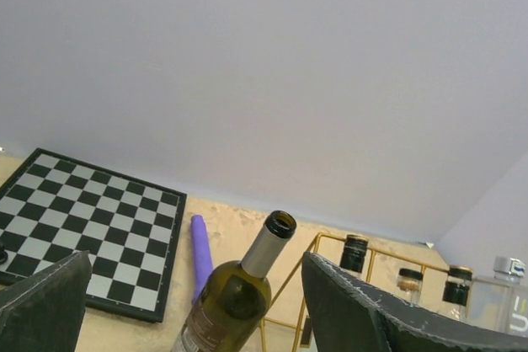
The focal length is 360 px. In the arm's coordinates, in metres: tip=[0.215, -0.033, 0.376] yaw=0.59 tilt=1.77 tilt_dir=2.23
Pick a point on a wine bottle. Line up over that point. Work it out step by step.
Wine bottle: pixel (231, 306)
Spot straight below the gripper: below the image
Gap right in the image ≈ 0.087 m
Gap up in the image ≈ 0.127 m
Image right, in the arm's axes = (cos(yaw), sin(yaw)) = (cos(0.59), sin(0.59)) = (0.831, 0.556)
Image up, in the arm's axes = (-sin(yaw), cos(yaw)) = (-0.556, 0.831)
Move = gap right × image right + gap up × image up = 0.087 × (0.831, 0.556) + 0.127 × (-0.556, 0.831) = (0.002, 0.154) m
New position = tip + move = (0.215, -0.033) + (0.002, 0.154) = (0.217, 0.121) m
Length of the move = √(0.002² + 0.154²) = 0.154 m
Lined up to begin with (within 0.02 m)? 0.154 ≥ 0.02, so no
